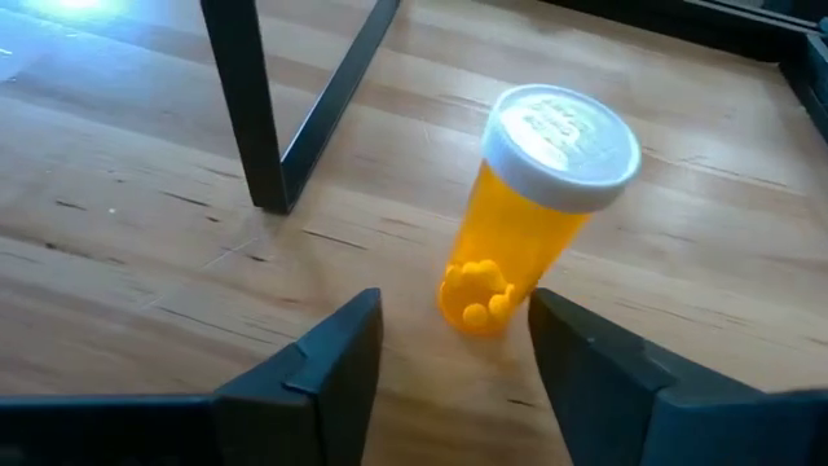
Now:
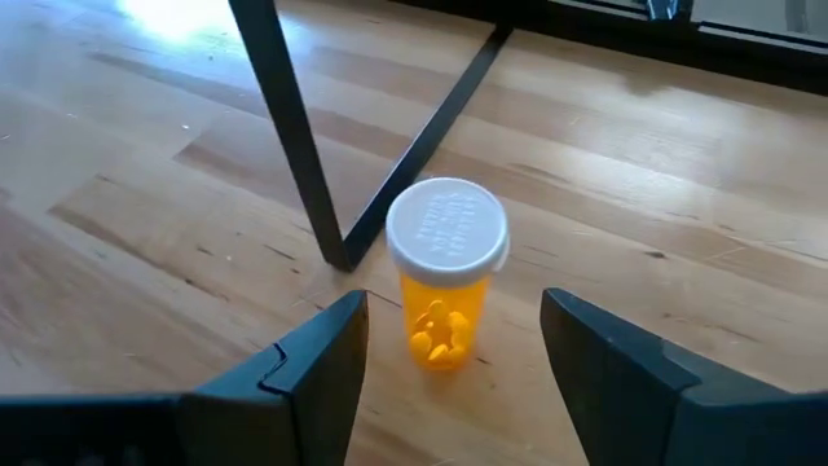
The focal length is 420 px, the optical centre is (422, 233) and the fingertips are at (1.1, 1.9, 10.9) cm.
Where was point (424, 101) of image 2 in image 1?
[338, 32]
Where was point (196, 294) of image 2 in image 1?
[68, 261]
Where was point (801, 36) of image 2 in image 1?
out of view
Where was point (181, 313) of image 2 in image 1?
[49, 289]
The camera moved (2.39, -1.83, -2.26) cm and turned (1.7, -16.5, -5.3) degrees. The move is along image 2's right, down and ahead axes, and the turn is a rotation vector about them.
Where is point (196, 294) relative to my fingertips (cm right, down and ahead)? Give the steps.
Match in image 1: (68, 261)
Lens distortion: small
With the camera's turn undone = (68, 261) rotated by (-1.7, 16.5, 5.3) degrees = (237, 245)
Parallax in y = 245 - 294 = -49 px
Pixels from centre = 245 - 233 = 12 px
Depth = (focal length · move down - pixels from centre · move ahead) / parallax = (420 · (-1.83) - 12 · (-2.26)) / (-49) = (-768.6 - (-27.12)) / (-49) = -741.48 / (-49) = 15.1 cm
Right of the camera = (x - centre x) · depth / focal length = (196 - 422) · 15.1 / 420 = -8.1 cm
Down from the camera = (y - centre y) · depth / focal length = (294 - 233) · 15.1 / 420 = 2.2 cm
Offset = (right, down, depth) - fingertips = (-8.1, 2.2, 15.1) - (1.1, 1.9, 10.9) = (-9.2, 0.3, 4.2) cm
Between the fingers? no
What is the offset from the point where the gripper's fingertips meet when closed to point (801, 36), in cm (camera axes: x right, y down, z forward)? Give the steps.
Match in image 1: out of view, so can't triangulate
Depth ≈ 22.1 cm
Right of the camera ≈ 20.2 cm
Down from the camera ≈ -10.4 cm
Offset = (right, down, depth) - fingertips = (20.2, -10.4, 22.1) - (1.1, 1.9, 10.9) = (19.1, -12.3, 11.2) cm
Between the fingers? no
